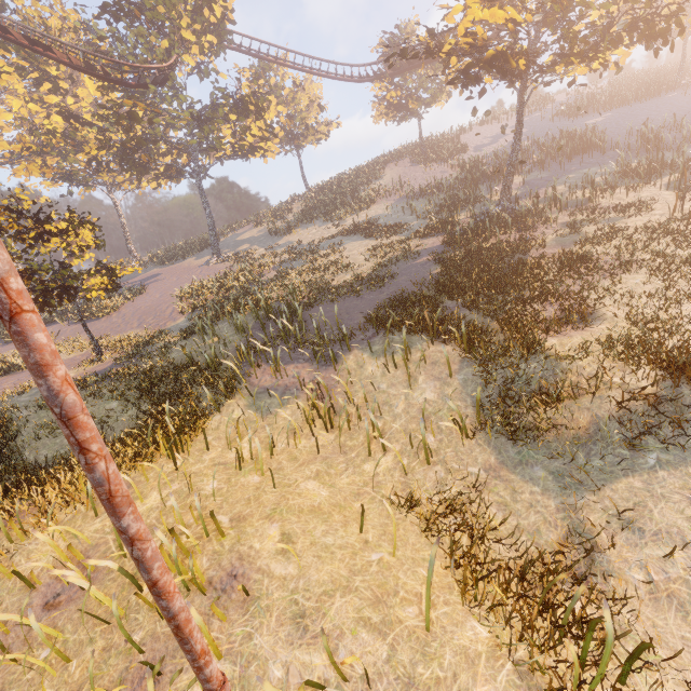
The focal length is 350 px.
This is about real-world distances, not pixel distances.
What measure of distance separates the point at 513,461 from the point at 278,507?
4.74 meters

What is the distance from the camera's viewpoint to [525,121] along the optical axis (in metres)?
40.8

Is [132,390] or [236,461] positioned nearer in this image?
[236,461]

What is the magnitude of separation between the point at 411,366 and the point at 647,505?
5741mm

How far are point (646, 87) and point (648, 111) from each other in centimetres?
1139

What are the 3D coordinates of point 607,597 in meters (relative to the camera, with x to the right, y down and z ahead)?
(3.68, 3.54, 4.85)

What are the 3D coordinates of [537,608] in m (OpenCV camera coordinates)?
(2.35, 3.22, 4.23)

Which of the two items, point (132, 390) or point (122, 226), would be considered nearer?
point (132, 390)

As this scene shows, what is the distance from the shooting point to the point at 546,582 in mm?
4754

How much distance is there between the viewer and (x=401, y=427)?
8727 millimetres

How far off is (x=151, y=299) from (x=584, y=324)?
2578cm

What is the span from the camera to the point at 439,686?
3734 millimetres

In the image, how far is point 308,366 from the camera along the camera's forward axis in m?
11.2

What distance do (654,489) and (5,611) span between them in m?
10.7

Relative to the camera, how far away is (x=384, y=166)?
4191 centimetres

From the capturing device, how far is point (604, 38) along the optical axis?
13125 millimetres

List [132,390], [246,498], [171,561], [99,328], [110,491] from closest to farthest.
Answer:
[110,491] → [171,561] → [246,498] → [132,390] → [99,328]

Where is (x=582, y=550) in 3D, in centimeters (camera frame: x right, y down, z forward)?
(367, 316, 534)

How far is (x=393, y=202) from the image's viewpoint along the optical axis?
1200 inches

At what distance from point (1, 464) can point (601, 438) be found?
584 inches

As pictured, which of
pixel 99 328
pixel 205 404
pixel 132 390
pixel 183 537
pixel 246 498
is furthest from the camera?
pixel 99 328

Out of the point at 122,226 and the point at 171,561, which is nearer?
the point at 171,561

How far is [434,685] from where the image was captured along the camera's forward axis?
376 centimetres
